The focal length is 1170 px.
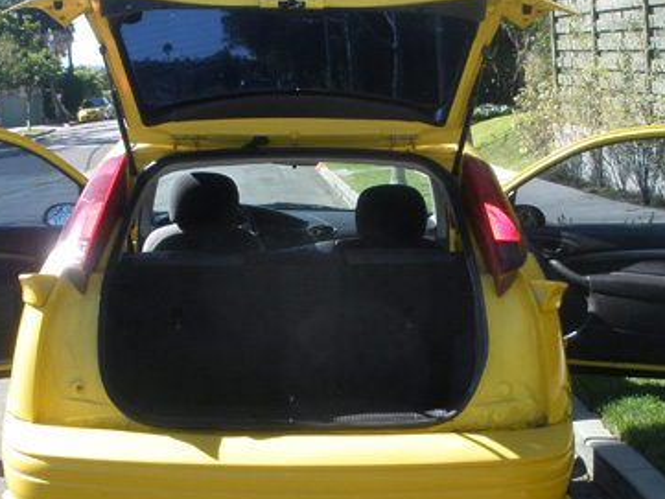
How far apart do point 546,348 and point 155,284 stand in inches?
61.6

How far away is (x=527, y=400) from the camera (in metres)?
3.83

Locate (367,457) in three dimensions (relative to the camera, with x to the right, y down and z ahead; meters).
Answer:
(0.11, 0.64, 3.58)

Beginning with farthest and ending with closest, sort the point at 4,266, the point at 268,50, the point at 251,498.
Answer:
the point at 4,266
the point at 268,50
the point at 251,498

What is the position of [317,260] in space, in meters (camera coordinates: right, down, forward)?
(-0.06, 0.04, 4.65)

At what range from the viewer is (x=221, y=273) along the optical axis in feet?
15.1

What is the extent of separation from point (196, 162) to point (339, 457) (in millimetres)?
1466

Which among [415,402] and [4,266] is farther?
[4,266]

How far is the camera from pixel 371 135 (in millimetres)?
4590

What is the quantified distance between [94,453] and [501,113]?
97.4 ft

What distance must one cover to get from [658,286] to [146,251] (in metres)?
2.36

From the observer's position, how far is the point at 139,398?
4.35 m

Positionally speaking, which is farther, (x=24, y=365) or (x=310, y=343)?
(x=310, y=343)

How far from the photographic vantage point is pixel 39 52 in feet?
232

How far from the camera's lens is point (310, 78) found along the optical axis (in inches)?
178

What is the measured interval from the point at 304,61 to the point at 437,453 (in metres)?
1.65

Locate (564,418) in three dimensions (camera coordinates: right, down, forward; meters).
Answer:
(0.77, 0.56, 3.88)

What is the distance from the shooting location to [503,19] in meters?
4.55

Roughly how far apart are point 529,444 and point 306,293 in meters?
1.27

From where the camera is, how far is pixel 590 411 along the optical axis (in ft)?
20.1

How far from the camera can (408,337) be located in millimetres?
4649

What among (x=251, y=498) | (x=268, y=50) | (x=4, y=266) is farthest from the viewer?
(x=4, y=266)
